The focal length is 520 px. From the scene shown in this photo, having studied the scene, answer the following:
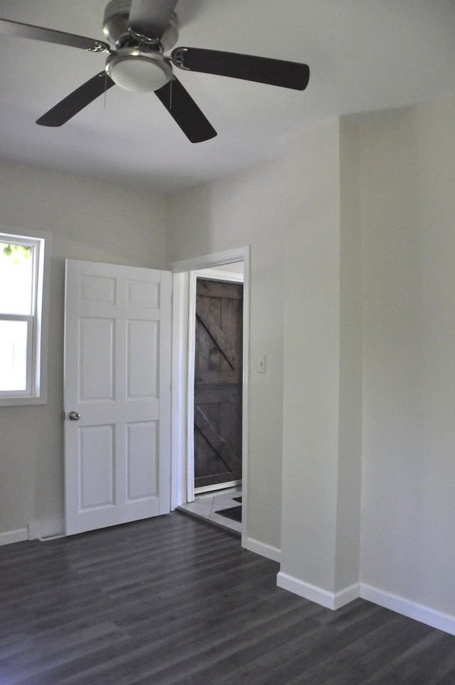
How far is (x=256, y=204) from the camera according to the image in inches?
150

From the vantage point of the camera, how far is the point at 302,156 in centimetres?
317

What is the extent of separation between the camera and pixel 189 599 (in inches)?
116

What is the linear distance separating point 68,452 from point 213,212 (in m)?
2.20

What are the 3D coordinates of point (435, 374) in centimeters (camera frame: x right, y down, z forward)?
(109, 17, 271)

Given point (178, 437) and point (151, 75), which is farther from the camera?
point (178, 437)

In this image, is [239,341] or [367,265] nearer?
[367,265]

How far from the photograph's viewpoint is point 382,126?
2.99m

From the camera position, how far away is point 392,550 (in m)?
2.88

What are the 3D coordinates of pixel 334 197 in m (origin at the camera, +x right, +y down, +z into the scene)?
(0.61, -0.84, 2.97)

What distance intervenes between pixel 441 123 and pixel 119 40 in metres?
1.76

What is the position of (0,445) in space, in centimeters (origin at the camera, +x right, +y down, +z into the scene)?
(-164, 75, 372)

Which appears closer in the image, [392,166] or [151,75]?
[151,75]

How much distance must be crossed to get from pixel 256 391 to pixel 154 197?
6.80 feet

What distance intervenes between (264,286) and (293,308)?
0.57m

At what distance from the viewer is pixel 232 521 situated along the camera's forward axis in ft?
14.0

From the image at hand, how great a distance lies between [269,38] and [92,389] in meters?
2.78

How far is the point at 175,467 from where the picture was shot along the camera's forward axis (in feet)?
15.1

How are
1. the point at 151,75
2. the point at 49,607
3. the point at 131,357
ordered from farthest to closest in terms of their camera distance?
the point at 131,357 > the point at 49,607 > the point at 151,75

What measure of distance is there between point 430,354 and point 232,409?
119 inches

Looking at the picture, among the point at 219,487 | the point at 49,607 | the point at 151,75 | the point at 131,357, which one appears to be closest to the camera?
the point at 151,75

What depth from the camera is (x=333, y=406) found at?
2.92 meters

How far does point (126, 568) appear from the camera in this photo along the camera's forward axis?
11.1ft
